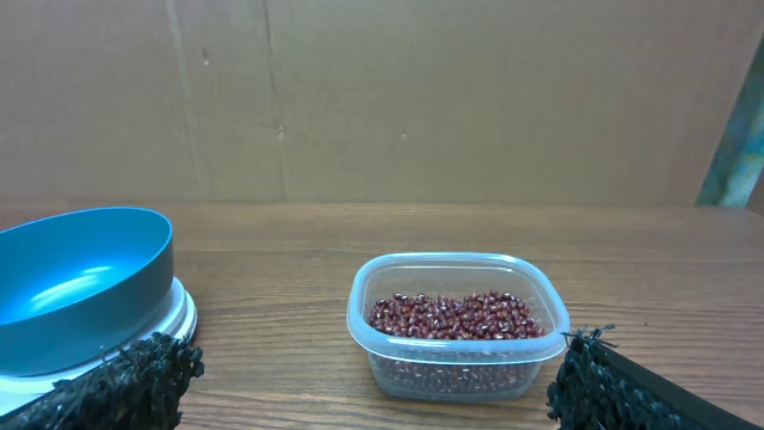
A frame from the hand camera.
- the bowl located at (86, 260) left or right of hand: left
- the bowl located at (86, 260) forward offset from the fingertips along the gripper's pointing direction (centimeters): 24.5
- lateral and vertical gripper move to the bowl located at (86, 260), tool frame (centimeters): left 28.4; down 12.5
